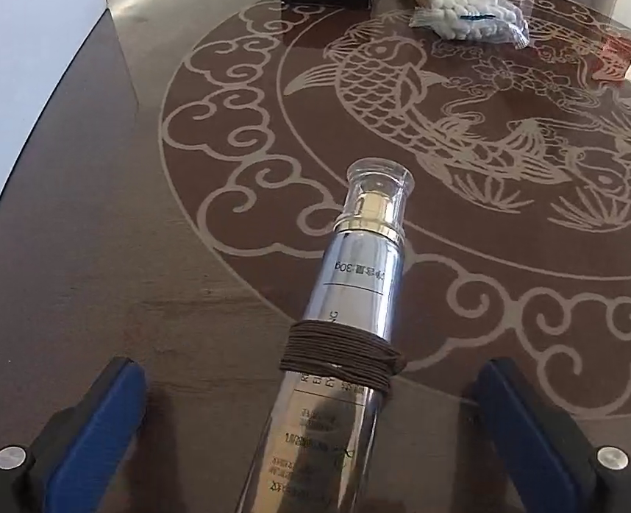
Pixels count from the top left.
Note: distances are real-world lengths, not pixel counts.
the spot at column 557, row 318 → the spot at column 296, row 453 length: 92 mm
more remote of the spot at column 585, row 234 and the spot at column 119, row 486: the spot at column 585, row 234
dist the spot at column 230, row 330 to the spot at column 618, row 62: 286 mm
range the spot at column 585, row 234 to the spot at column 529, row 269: 33 mm
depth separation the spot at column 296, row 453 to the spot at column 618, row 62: 134 mm
